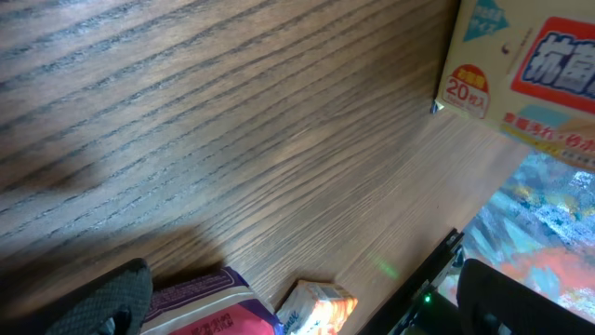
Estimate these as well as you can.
Q: Estimate the real-world distance between pixel (371, 52) and pixel (132, 294).
A: Approx. 0.159 m.
Q: From the viewpoint of this shot, is pixel (289, 207) under 0.08 m away? Return a boolean.
A: False
Q: Depth reading at pixel (106, 210)?
A: Approx. 0.110 m.
Q: What distance separates pixel (152, 151) from pixel (244, 218)?
A: Approx. 0.065 m.
Q: Camera-wise, pixel (152, 151) or pixel (87, 286), which is closer?
A: Pixel (87, 286).
Q: From where the camera sits, does pixel (371, 52) lie nearer than pixel (132, 294)? Return a boolean.
A: False
Q: What is the distance between the camera and pixel (244, 218)?
A: Approx. 0.161 m.
Q: Say how far pixel (106, 210) is from pixel (87, 286).
A: Approx. 0.043 m.
